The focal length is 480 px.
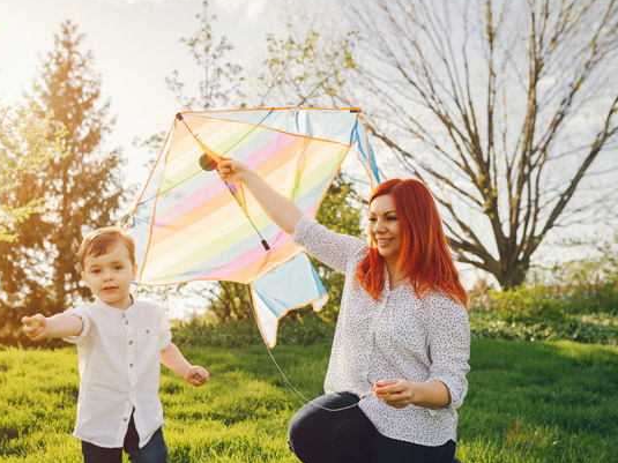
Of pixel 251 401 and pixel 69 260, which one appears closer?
pixel 251 401

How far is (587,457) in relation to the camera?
3.62 metres

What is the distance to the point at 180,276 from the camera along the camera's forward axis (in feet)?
10.6

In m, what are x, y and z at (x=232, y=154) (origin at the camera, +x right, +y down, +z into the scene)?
(-0.53, -0.52, 3.25)

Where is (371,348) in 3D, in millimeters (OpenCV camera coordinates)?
(323, 623, 2585)

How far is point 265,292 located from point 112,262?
4.32 feet

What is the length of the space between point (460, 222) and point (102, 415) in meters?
14.0

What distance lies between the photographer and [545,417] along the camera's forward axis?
15.5 feet

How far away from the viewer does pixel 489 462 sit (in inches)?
130

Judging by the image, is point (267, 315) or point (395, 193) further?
point (267, 315)

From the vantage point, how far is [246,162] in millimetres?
3347

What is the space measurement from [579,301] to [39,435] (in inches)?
571

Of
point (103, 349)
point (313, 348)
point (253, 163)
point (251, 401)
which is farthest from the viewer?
point (313, 348)

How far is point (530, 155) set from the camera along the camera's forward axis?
15.0 meters

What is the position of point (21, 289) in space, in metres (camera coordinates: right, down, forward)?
(-10.48, 2.09, 16.24)

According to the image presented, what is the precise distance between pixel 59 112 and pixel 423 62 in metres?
13.8

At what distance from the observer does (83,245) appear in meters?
2.40

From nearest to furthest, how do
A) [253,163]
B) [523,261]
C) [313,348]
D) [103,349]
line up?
[103,349] → [253,163] → [313,348] → [523,261]

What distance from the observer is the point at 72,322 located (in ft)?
7.10

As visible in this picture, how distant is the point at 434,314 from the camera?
246cm

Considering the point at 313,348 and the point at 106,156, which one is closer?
the point at 313,348

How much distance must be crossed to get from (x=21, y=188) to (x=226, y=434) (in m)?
17.0

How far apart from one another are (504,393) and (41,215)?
16357 millimetres
